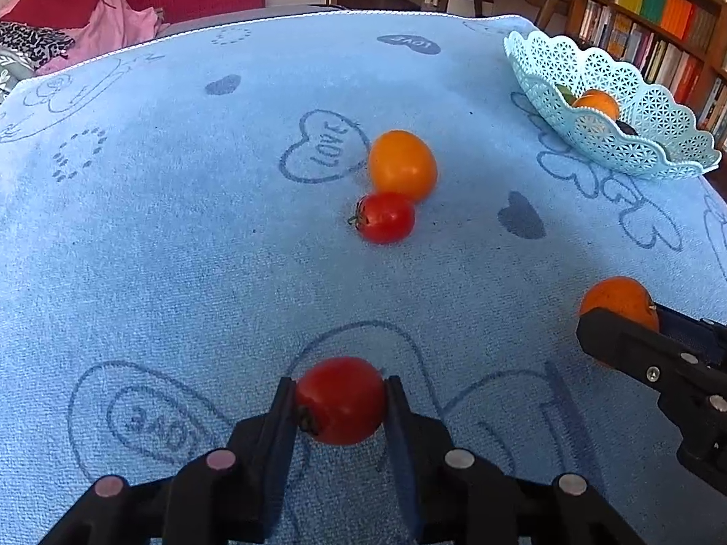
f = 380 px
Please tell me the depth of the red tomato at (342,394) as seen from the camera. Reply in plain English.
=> It's roughly 105 millimetres from the lens.
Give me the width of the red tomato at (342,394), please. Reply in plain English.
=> My estimate is 26 millimetres.
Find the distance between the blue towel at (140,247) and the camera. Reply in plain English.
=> Somewhere near 174 millimetres.
